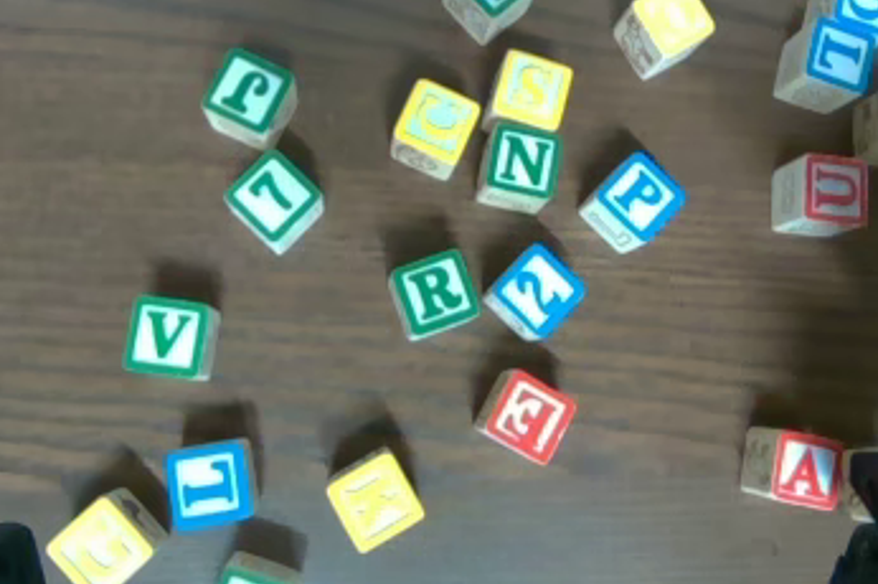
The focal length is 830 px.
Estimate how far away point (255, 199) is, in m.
0.340
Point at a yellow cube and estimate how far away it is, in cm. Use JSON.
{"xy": [371, 496], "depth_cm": 33.0}
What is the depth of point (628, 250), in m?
0.385
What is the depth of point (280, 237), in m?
0.341
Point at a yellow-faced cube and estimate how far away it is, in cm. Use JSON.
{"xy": [102, 547], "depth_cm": 31.7}
